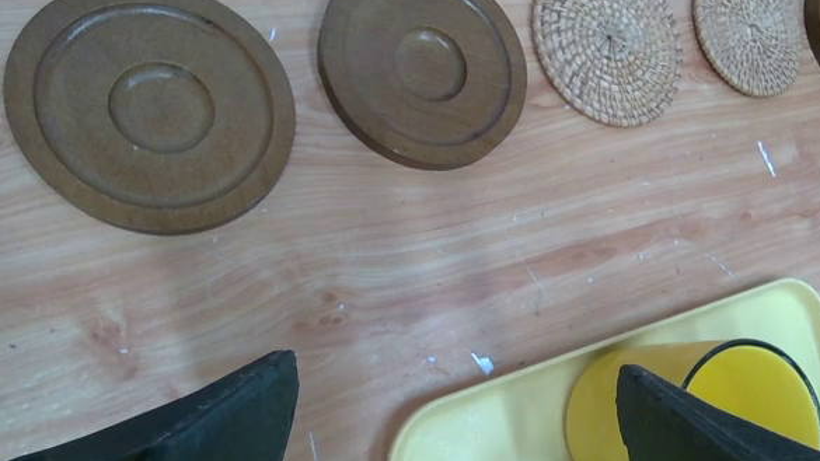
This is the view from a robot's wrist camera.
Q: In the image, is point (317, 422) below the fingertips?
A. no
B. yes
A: B. yes
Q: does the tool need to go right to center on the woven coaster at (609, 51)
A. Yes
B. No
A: A. Yes
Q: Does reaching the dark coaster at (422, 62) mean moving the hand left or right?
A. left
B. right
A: A. left
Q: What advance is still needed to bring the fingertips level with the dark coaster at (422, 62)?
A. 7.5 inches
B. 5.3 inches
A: A. 7.5 inches
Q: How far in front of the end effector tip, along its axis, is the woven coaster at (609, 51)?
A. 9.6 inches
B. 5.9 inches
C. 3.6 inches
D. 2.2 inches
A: A. 9.6 inches
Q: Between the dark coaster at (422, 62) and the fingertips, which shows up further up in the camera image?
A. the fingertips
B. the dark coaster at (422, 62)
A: B. the dark coaster at (422, 62)
